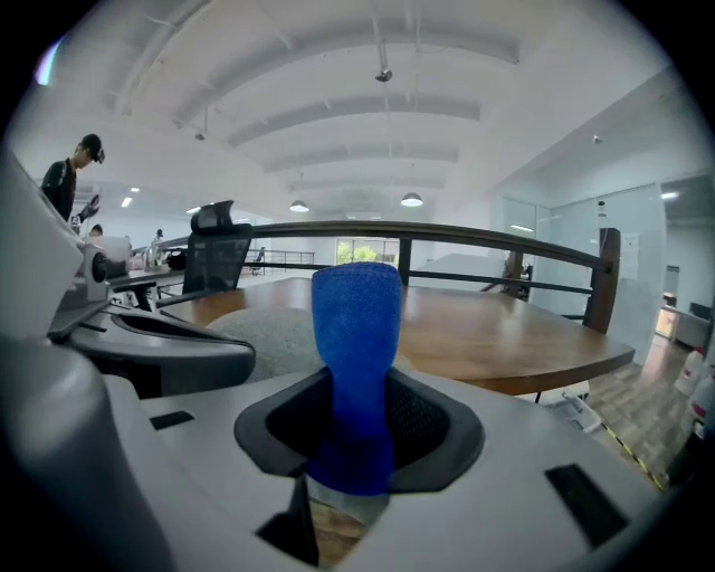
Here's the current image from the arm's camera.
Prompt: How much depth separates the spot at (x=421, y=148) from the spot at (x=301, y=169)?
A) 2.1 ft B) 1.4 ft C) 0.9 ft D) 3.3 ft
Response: D

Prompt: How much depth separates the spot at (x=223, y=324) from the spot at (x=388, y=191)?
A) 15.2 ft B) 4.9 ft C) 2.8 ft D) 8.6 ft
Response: A

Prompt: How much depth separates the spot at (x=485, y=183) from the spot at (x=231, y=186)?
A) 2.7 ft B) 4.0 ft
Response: B

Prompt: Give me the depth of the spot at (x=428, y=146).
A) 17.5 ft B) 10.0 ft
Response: B

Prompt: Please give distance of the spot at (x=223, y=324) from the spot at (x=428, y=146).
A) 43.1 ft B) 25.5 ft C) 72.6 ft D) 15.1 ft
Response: D

